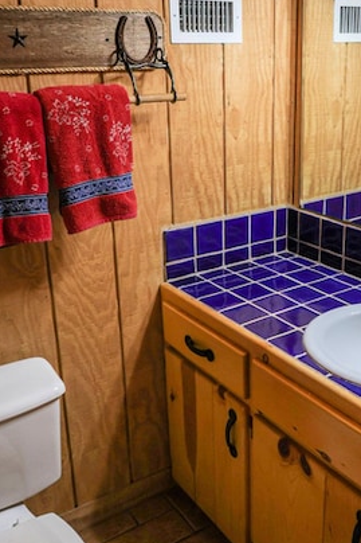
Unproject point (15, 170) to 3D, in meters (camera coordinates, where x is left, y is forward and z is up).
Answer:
(0.39, 1.52, 0.25)

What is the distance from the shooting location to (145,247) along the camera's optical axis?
1.92 metres

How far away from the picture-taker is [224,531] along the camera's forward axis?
6.24 ft

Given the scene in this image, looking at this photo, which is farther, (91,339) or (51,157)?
(91,339)

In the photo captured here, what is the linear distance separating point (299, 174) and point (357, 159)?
247 mm

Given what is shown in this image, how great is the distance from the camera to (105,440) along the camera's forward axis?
6.72ft

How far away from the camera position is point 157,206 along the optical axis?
6.23 ft

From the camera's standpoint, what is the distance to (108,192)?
1.66 m

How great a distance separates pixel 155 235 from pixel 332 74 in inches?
30.2

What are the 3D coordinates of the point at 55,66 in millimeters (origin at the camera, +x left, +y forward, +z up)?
(321, 1626, 541)

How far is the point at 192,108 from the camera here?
6.06 feet

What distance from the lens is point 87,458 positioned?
6.68 ft

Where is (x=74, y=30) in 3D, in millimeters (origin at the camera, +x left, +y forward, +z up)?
(272, 1617, 636)

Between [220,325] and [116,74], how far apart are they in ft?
2.50

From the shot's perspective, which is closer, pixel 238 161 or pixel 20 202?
pixel 20 202

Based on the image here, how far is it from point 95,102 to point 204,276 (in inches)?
26.8

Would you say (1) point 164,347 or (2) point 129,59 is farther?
(1) point 164,347

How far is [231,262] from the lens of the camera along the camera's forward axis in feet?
6.86

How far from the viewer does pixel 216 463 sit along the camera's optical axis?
72.9 inches

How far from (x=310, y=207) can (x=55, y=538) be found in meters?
1.25

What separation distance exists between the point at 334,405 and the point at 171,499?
3.57 ft
